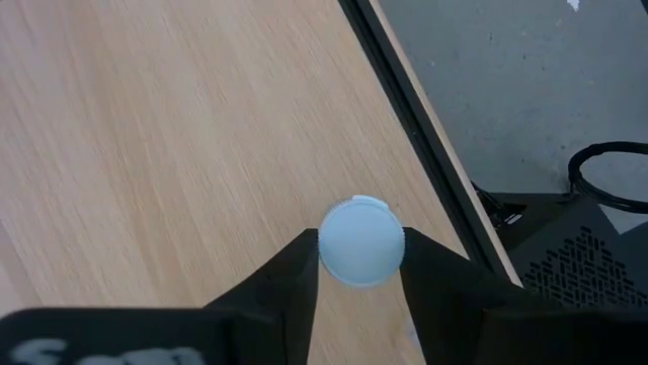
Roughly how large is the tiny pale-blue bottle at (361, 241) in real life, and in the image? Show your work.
True span ≈ 2.7 cm
Edges: (361, 195), (361, 286)
Span in the image = 286 - 195 = 91 px
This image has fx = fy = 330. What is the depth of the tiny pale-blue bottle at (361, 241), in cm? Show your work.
Distance = focal length · true span / span in the image = 330 · 2.7 / 91 = 9.8 cm
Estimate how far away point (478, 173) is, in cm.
100.0
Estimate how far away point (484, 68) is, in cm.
100.6
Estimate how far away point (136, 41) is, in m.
0.158
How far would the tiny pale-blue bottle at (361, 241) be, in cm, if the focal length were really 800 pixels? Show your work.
Distance = focal length · true span / span in the image = 800 · 2.7 / 91 = 23.7 cm
